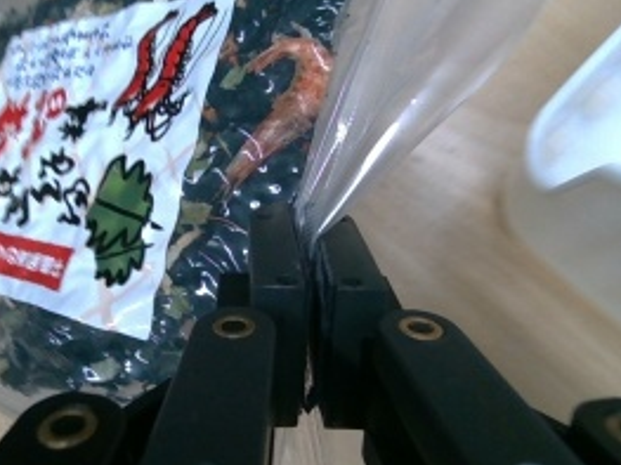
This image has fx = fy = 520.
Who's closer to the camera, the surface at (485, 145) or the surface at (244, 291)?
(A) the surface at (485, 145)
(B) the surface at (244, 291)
(B)
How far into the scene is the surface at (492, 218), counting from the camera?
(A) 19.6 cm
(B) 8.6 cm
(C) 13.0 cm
(A)
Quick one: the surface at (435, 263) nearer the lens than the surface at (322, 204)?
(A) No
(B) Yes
(A)
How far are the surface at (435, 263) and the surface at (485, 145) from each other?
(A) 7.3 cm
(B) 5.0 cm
(B)
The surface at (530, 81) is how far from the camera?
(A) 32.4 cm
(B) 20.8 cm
(B)
